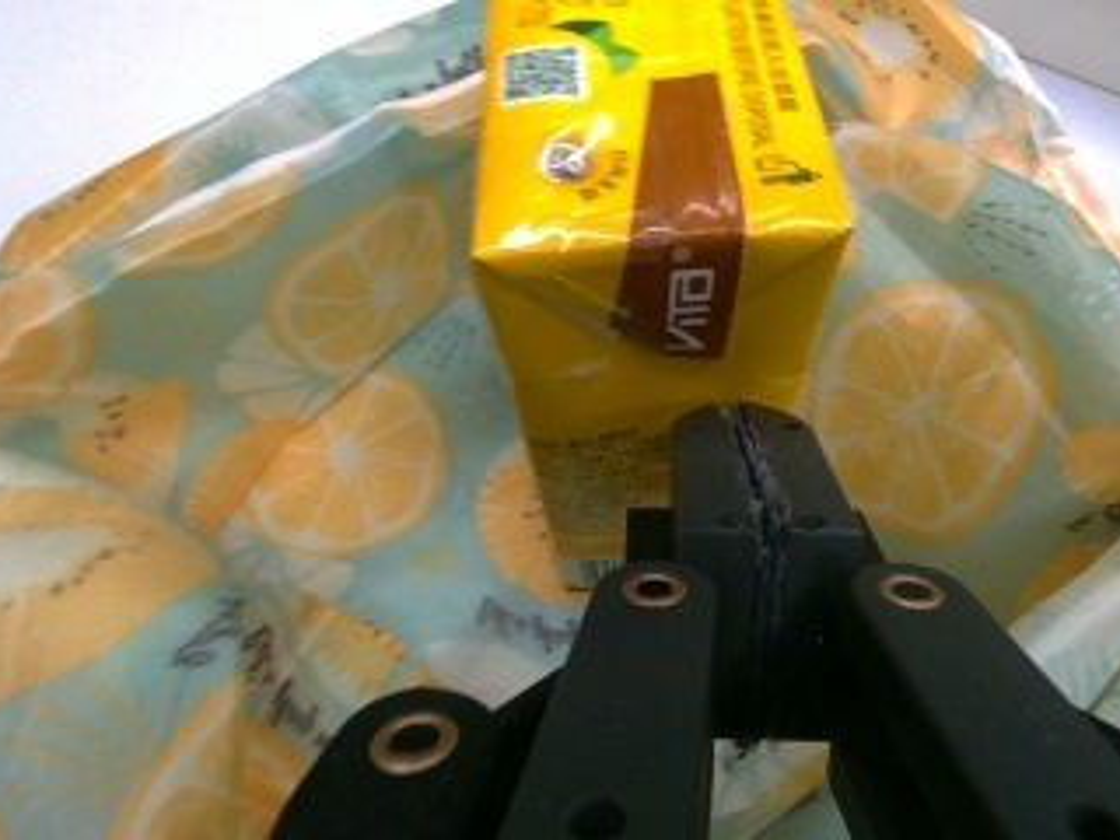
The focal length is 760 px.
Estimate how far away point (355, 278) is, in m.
0.153
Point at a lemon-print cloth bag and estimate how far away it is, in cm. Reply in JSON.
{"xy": [155, 649], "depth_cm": 10.6}
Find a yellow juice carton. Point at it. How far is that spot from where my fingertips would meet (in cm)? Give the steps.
Where the fingertips would meet: at (733, 470), depth ≈ 11.4 cm
Yellow juice carton: at (659, 229), depth ≈ 9.4 cm
Forward = object depth - fingertip depth = 9.4 - 11.4 = -2.0 cm
Right of the fingertips ≈ -1.1 cm
Down from the fingertips ≈ -3.1 cm
Distance = sqrt(forward^2 + right^2 + down^2) = sqrt((-2.0)^2 + (-1.1)^2 + (-3.1)^2) = 3.8 cm
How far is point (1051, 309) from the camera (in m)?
0.124
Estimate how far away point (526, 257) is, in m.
0.093
